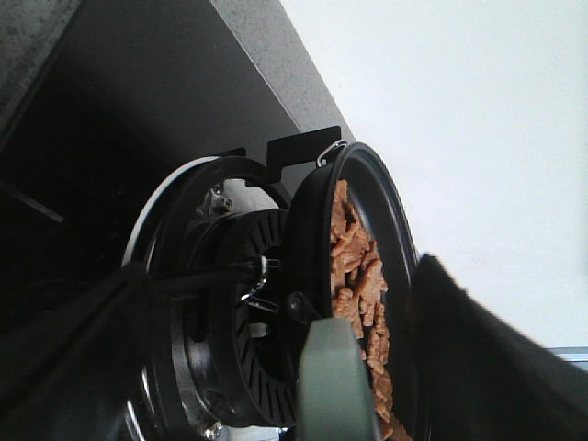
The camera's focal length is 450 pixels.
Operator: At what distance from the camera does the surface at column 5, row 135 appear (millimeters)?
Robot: about 160 millimeters
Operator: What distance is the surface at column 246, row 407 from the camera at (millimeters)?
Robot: about 203 millimeters
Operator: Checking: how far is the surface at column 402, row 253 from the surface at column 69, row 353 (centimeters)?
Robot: about 25.8 centimeters
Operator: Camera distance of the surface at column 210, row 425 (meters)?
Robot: about 0.205 meters
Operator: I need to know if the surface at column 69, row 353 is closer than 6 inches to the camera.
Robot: yes
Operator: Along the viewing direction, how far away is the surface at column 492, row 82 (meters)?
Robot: about 0.443 meters
